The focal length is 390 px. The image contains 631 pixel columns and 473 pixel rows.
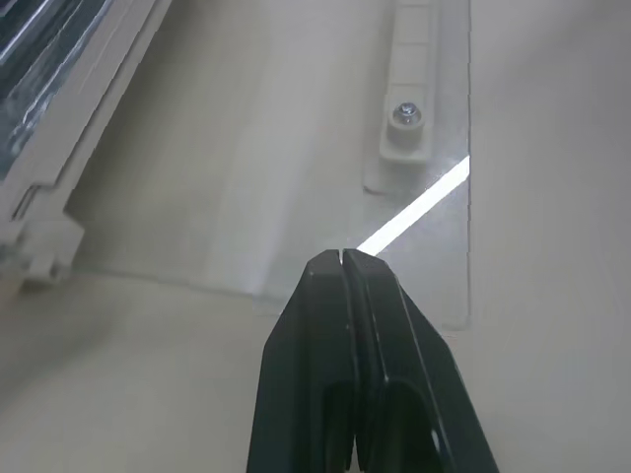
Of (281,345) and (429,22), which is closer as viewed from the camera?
(281,345)

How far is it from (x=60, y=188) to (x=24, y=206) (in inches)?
0.42

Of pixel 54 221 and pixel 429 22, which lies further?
pixel 429 22

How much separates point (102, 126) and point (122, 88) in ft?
0.054

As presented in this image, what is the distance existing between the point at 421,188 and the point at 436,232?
1.6cm

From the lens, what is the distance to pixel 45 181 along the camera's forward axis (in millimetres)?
107

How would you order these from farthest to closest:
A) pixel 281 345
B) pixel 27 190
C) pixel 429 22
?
pixel 429 22 → pixel 27 190 → pixel 281 345

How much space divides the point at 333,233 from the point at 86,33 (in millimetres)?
104

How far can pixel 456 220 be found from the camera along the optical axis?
11.6 cm

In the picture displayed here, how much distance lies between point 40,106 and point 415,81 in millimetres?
121

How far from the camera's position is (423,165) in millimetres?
127

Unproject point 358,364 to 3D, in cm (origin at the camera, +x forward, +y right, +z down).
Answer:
(6.1, 0.7, 2.0)

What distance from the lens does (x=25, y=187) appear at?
10.4 centimetres

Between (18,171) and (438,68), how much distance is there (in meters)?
0.141

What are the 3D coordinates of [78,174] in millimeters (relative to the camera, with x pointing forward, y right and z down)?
(115, -71, -19)

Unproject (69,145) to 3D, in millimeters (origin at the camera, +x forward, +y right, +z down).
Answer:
(113, -72, -27)

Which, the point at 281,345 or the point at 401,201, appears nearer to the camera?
the point at 281,345

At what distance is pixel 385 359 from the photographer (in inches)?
2.31

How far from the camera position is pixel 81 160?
116 mm

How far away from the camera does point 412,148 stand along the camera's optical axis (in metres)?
0.129

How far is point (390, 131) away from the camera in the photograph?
0.433ft

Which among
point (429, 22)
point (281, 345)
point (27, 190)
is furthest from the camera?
point (429, 22)

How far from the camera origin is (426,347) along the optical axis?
0.062m
